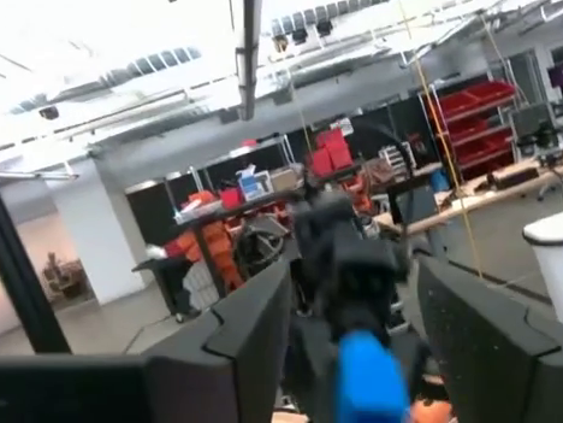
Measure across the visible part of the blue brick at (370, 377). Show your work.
True size ≈ 3.8 cm
Edges: (335, 377), (402, 377)
Apparent size = 402 - 335 = 67 px
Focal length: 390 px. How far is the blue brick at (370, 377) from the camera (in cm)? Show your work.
Depth = focal length · true size / apparent size = 390 · 3.8 / 67 = 22.1 cm
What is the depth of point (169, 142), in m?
4.832
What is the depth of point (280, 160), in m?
4.778
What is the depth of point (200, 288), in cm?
271.0
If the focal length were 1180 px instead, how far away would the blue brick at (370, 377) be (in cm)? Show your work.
Depth = focal length · true size / apparent size = 1180 · 3.8 / 67 = 66.9 cm
